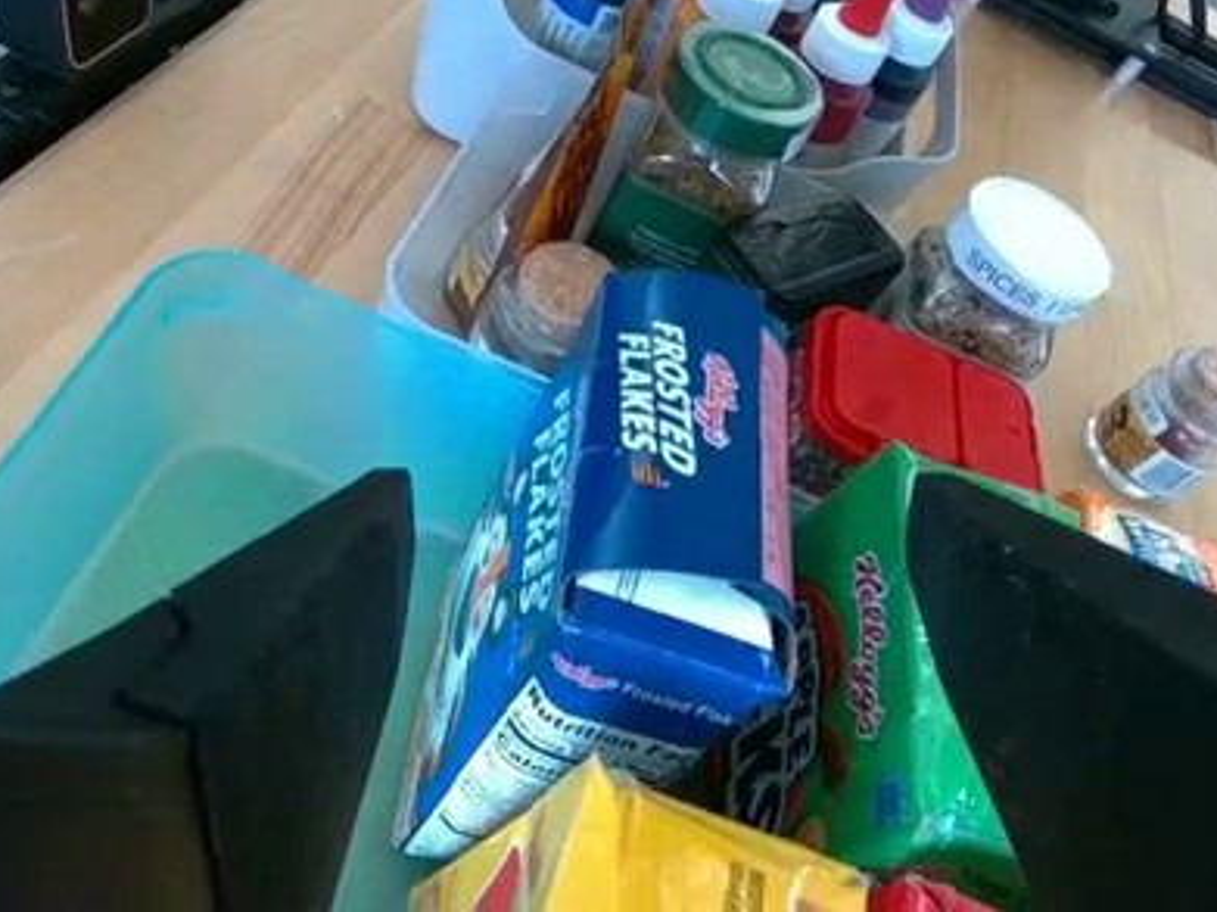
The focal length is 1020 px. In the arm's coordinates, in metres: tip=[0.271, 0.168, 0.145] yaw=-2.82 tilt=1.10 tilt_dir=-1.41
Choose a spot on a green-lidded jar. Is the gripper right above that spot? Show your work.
Green-lidded jar: at (739, 107)
Spot straight below the gripper: (522, 724)
Gap right in the image ≈ 0.050 m
Gap up in the image ≈ 0.165 m
Image right, in the arm's axes = (cos(yaw), sin(yaw)) = (cos(-2.82), sin(-2.82)) = (-0.949, -0.316)
Image up, in the arm's axes = (-sin(yaw), cos(yaw)) = (0.316, -0.949)
Move = gap right · image right + gap up · image up = 0.050 · (-0.949, -0.316) + 0.165 · (0.316, -0.949) = (0.005, -0.172) m
Target = tip + move = (0.271, 0.168) + (0.005, -0.172) = (0.276, -0.004) m
Length of the move = √(0.005² + (-0.172)²) = 0.172 m
Lined up (within 0.02 m)? 0.172 ≥ 0.02, so no
